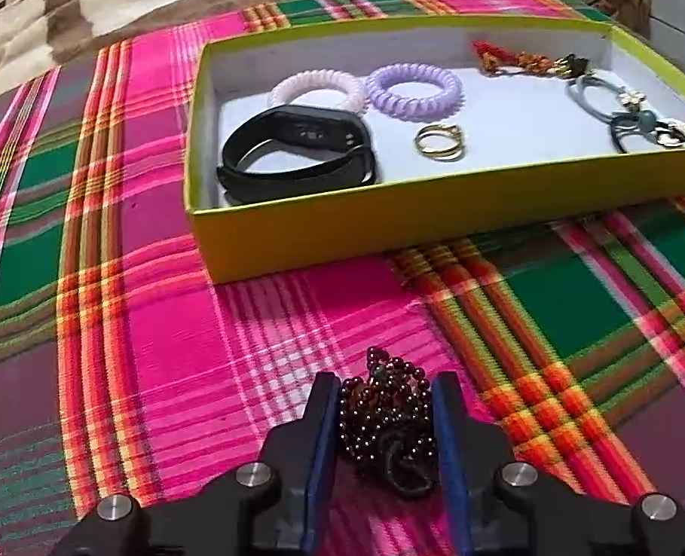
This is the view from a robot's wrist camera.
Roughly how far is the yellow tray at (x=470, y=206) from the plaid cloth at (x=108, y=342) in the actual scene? 13.7cm.
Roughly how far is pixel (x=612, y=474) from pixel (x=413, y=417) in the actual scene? 6.6cm.
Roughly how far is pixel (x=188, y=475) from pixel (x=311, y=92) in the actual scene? 20.4cm.
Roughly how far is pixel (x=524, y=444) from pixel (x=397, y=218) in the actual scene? 8.4cm.
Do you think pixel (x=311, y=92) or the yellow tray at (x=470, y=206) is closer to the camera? The yellow tray at (x=470, y=206).
